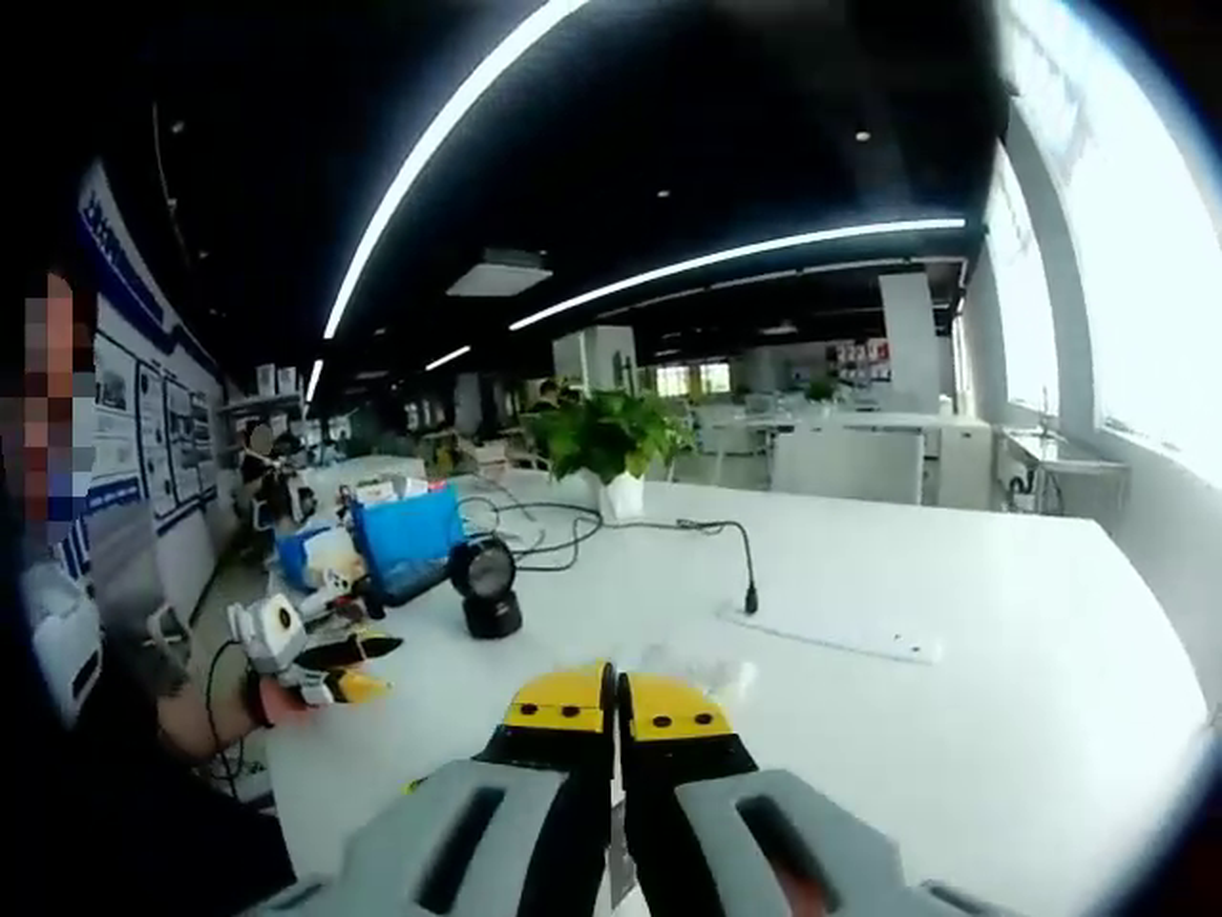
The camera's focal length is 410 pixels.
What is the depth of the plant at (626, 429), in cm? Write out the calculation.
Real span ≈ 28.6 cm
Endpoints: (553, 461), (667, 412)
Span in the image = √((667 − 553)² + (461 − 412)²) = 124 px
Depth = focal length × real span ÷ span in the image = 410 × 28.6 ÷ 124 = 94.6 cm
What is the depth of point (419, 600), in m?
0.596
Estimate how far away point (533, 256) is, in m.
3.680
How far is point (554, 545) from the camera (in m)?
0.832
